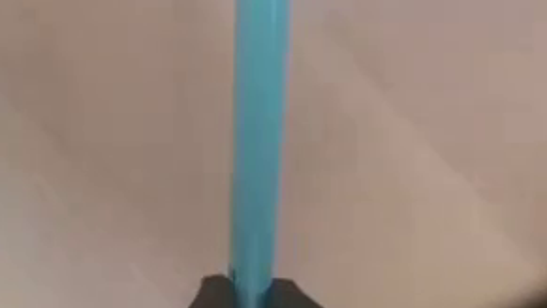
Between the point at column 531, row 260 and the counter seen at column 72, row 42, which is further from where the shot was taken?
Options: the point at column 531, row 260 | the counter seen at column 72, row 42
Answer: the point at column 531, row 260
Check: the teal pencil seen at column 262, row 79 nearer than 210 millimeters to camera?
Options: No | Yes
Answer: Yes
What's the z-distance of the point at column 61, row 260 from the camera?
Options: 118 millimeters | 75 millimeters | 293 millimeters | 186 millimeters
Answer: 118 millimeters
how far away is the counter seen at column 72, row 42 from the teal pencil seen at column 262, row 79
Options: 86 millimeters | 55 millimeters | 35 millimeters | 22 millimeters
Answer: 35 millimeters
What's the depth to the point at column 399, row 15?
Options: 62 millimeters | 120 millimeters
Answer: 120 millimeters
